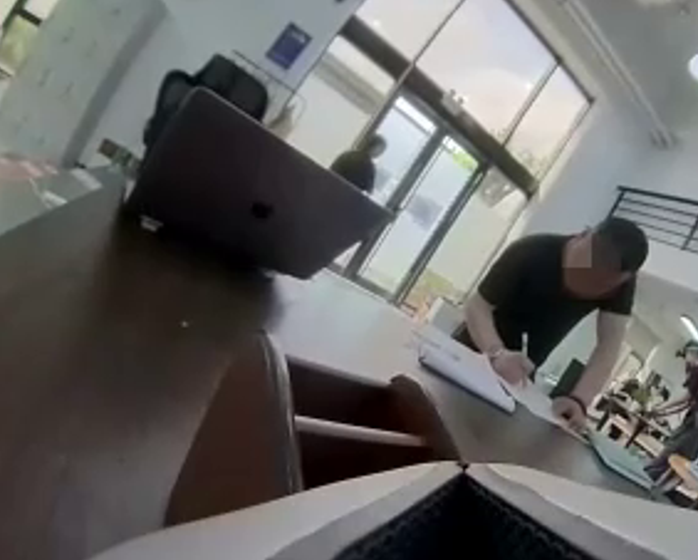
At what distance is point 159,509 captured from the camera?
0.183m

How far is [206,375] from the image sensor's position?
12.52 inches

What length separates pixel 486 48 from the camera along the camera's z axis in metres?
4.060

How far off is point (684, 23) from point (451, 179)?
406.1cm

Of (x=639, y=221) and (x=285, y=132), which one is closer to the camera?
(x=285, y=132)

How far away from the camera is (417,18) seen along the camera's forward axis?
3.845m

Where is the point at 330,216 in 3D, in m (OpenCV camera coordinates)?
(-0.027, -0.086, 0.519)

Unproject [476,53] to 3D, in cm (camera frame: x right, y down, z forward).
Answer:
(144.9, -287.2, 406.3)

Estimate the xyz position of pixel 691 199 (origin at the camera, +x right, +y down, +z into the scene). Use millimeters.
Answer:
(4515, -1149, 3595)

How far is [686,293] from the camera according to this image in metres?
3.418

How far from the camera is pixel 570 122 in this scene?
4.540 meters

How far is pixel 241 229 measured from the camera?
53.4 cm

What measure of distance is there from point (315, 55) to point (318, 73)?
28.4 centimetres

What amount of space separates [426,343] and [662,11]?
19.815 ft

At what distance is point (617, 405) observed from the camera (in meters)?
3.529

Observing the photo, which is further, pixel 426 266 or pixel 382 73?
pixel 426 266

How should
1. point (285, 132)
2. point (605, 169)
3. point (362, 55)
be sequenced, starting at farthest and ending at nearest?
point (605, 169), point (362, 55), point (285, 132)

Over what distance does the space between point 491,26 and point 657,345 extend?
7.071 meters

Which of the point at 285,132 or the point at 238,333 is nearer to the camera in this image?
the point at 238,333

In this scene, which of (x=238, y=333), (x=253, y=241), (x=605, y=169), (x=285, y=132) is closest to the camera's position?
(x=238, y=333)

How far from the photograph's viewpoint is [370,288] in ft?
15.832

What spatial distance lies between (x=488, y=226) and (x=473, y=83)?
193.1 cm

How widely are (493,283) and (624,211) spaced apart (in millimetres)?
5217
